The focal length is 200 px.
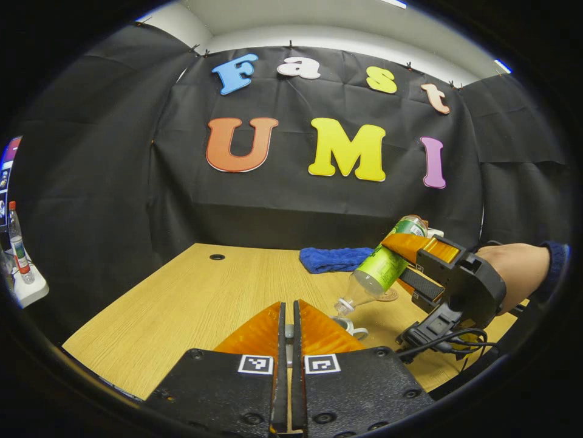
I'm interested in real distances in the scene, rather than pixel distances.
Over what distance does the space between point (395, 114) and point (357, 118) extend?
239 millimetres

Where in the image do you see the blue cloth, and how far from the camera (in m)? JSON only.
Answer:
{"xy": [333, 258], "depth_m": 0.593}

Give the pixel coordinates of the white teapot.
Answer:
(352, 329)

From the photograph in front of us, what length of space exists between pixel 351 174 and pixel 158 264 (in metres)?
0.95

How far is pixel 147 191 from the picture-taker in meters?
0.65

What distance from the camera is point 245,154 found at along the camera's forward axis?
2.343 ft

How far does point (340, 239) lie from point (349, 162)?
1.166 ft

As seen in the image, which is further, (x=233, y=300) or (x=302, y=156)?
(x=302, y=156)

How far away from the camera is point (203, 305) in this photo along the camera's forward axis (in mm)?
309

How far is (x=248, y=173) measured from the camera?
714 mm

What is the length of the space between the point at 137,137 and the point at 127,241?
49.4cm

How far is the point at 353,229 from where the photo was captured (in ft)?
2.45

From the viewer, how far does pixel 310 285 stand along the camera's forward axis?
45.2cm

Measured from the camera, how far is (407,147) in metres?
0.73

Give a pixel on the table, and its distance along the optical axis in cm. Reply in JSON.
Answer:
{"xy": [190, 292], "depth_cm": 34.6}

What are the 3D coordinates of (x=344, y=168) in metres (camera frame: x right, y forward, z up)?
(0.210, 0.732, 0.230)

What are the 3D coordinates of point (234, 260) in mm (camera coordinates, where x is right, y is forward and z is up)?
(-180, 583, -147)

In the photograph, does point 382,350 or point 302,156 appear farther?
point 302,156

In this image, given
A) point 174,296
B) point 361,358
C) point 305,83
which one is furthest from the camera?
point 305,83

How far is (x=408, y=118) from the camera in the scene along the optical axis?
732mm

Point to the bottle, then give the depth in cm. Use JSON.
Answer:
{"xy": [384, 264], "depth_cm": 21.2}
